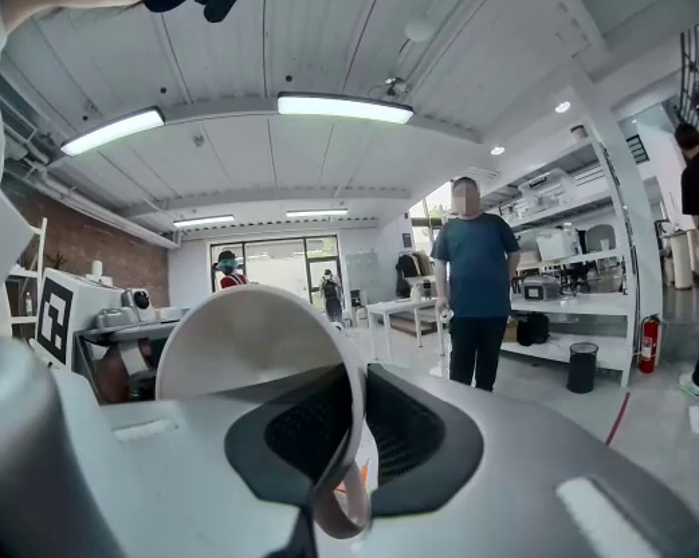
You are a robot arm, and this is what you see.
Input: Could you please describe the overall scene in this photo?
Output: This is a wide-angle view of a bright indoor workspace with a white ceiling, long overhead lights and white shelving. Several people are standing around the room, including one in a blue T-shirt and dark trousers. In the foreground, a gripper with dark jaws is holding a pale cup.
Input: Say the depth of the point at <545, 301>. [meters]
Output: About 1.46 meters from the camera.
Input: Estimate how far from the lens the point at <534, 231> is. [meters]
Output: It's about 1.38 meters away.
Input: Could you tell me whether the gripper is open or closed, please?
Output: Closed on an object
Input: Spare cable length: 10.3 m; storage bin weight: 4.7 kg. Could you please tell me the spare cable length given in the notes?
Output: 10.3 m
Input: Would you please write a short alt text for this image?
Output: A gripper holds a pale cup in a bright workshop with people in the background.
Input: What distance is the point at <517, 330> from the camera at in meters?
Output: It's roughly 1.81 meters from the lens.
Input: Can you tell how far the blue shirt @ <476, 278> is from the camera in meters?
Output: I'd estimate 1.18 meters.
